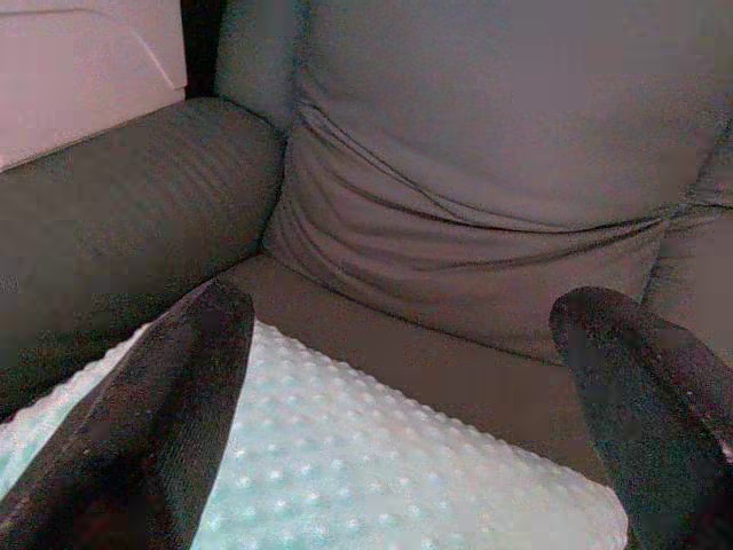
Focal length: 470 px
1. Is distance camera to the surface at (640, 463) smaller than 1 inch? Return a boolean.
false
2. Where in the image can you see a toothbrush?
This image doesn't seem to have a toothbrush in it.
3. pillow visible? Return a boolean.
true
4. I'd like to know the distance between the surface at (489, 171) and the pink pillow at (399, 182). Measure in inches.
I can't tell, because I don't see any pink pillow.
